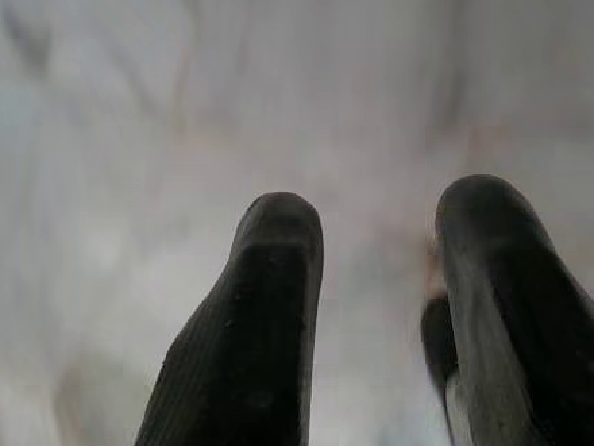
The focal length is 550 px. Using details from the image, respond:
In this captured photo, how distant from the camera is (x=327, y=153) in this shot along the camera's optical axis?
679 millimetres

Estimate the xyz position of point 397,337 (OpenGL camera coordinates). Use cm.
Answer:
(12.1, -13.6, -65.7)

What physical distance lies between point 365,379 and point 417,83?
36.6 cm

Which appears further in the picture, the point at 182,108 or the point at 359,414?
the point at 182,108

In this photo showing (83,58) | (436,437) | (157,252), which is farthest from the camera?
(83,58)

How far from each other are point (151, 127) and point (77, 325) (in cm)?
28.1

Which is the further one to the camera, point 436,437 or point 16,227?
point 16,227

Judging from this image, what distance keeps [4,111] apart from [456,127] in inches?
26.19

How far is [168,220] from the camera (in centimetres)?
73.2

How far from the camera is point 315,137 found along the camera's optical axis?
683mm

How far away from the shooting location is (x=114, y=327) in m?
0.749

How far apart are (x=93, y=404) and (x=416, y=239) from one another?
467mm

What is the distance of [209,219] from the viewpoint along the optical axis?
713 mm

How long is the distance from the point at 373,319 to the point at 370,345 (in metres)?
0.031

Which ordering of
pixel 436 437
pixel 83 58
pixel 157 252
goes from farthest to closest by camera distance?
pixel 83 58 > pixel 157 252 > pixel 436 437

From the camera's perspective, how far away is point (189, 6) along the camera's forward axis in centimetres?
77.1

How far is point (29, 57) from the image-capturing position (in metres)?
0.848

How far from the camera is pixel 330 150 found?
678 millimetres

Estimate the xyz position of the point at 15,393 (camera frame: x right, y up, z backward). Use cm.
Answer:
(-37.5, -22.8, -78.3)

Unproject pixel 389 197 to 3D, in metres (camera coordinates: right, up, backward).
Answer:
(0.113, 0.030, -0.660)

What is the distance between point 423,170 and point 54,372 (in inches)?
21.70

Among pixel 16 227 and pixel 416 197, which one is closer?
pixel 416 197

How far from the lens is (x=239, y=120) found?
2.335 ft
